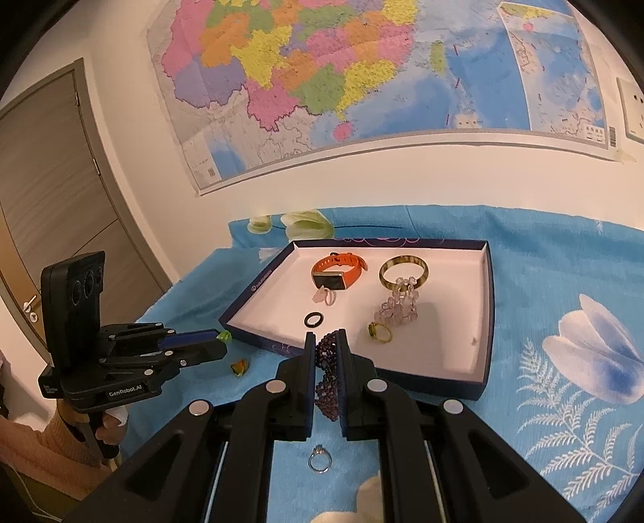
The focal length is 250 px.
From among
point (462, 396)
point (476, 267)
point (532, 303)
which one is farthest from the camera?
point (476, 267)

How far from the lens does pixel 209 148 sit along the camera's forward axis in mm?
493

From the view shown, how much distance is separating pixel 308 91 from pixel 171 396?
0.48 m

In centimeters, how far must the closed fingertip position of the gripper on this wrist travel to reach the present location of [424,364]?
11.5

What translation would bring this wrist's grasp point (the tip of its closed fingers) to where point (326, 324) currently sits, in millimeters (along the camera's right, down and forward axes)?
(2, 15, 142)

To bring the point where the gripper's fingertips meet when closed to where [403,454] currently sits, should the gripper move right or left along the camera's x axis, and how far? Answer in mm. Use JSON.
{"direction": "right", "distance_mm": 19}

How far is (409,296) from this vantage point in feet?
0.82

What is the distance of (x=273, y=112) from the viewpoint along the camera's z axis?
0.36 m

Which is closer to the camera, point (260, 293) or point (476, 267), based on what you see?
point (476, 267)

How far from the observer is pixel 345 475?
138 mm

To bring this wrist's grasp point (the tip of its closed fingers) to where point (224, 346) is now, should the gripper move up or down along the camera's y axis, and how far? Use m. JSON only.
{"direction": "down", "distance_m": 0.020}

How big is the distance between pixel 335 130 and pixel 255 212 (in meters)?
0.29

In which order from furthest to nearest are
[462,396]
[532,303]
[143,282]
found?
[143,282]
[532,303]
[462,396]

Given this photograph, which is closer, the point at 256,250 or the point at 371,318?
the point at 371,318

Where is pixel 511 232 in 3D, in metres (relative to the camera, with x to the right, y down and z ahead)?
(0.254, -0.062, 0.259)

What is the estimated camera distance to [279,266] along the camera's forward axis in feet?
1.24

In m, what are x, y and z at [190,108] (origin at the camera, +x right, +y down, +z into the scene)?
(-0.325, -0.417, 0.434)

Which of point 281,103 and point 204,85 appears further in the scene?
point 204,85

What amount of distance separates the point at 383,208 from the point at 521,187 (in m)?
0.22

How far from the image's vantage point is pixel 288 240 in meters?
0.51

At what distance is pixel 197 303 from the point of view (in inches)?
15.64

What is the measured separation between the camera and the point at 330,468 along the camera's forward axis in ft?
0.48

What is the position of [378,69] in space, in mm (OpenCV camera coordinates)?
(74, -279, 236)

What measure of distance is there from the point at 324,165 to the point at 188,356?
0.35m

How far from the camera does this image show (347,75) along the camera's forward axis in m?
0.26

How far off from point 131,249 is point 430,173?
136.1 centimetres

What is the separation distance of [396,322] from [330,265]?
0.15m
